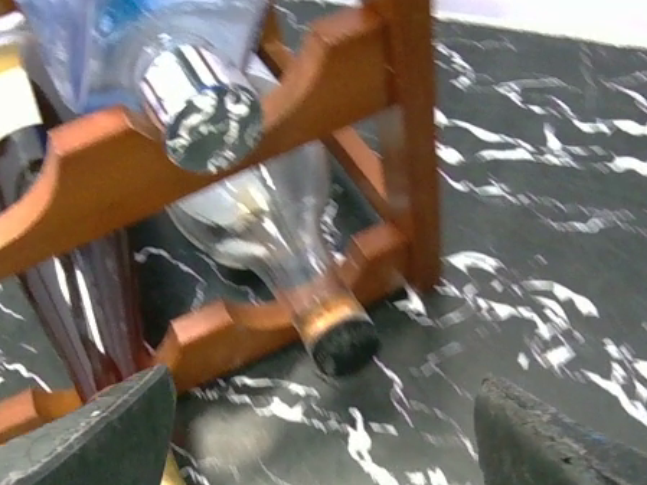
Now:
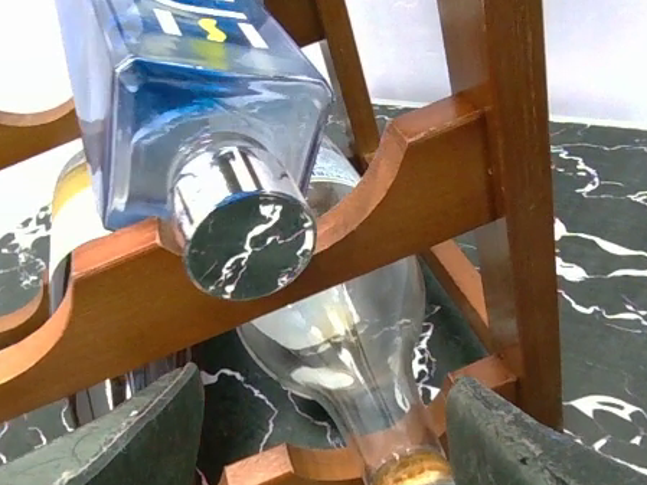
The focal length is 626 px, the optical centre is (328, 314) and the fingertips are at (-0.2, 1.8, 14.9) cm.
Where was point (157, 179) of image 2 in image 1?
[126, 71]
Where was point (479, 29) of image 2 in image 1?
out of view
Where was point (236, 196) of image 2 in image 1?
[203, 88]
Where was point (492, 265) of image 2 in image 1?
[391, 150]
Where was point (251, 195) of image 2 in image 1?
[214, 86]
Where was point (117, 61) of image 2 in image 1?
out of view
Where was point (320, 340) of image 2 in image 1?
[248, 214]
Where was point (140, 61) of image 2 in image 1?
out of view
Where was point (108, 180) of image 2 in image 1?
[81, 71]
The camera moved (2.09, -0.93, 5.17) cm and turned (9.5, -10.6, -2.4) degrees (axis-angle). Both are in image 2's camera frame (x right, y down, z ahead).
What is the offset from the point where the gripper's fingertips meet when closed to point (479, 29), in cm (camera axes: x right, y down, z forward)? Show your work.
Match in image 1: out of view, so can't triangulate
Depth ~ 14.9 cm
Right of the camera = (x - centre x) * depth / focal length = (479 - 328) * 14.9 / 626 = 3.6 cm
Down from the camera = (y - centre y) * depth / focal length = (29 - 314) * 14.9 / 626 = -6.8 cm
Offset = (right, down, depth) - fingertips = (3.6, -6.8, 14.9) - (-0.2, 1.8, 14.9) = (3.8, -8.6, 0.0) cm
Between the fingers? no
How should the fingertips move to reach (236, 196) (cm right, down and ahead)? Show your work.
Match in image 1: (203, 88)
Lens distortion: small
With the camera's turn undone = (203, 88) rotated by (-9.5, 10.6, 2.4) degrees = (330, 200)
Disparity in x = 330 - 236 = 94 px
Pixels from centre = 330 - 328 = 2 px
Depth = (focal length * move right - pixels from centre * move ahead) / disparity = (626 * 2.09 - 2 * 5.17) / 94 = (1308.34 - 10.34) / 94 = 1298 / 94 = 13.8 cm
Right of the camera = (x - centre x) * depth / focal length = (236 - 328) * 13.8 / 626 = -2.0 cm
Down from the camera = (y - centre y) * depth / focal length = (196 - 314) * 13.8 / 626 = -2.6 cm
Offset = (right, down, depth) - fingertips = (-2.0, -2.6, 13.8) - (-0.2, 1.8, 14.9) = (-1.8, -4.4, -1.1) cm
Between the fingers? no
